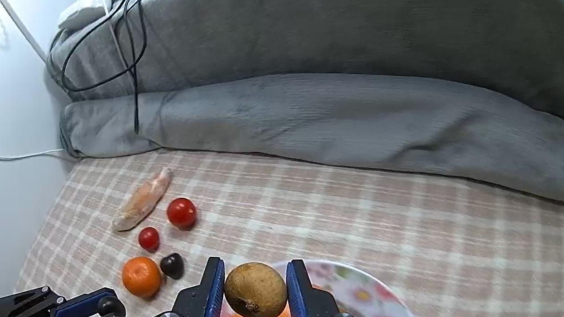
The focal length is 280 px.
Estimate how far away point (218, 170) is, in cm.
32.7
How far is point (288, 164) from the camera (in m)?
0.299
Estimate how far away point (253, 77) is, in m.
0.285
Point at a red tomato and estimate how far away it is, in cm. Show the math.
Location: (180, 211)
Edge pixels: (181, 197), (181, 228)
Size in the image = 228 − 197 = 31 px
Real size ≈ 3.2 cm
Depth = focal length × real size ÷ size in the image = 280 × 3.2 ÷ 31 = 28.9 cm
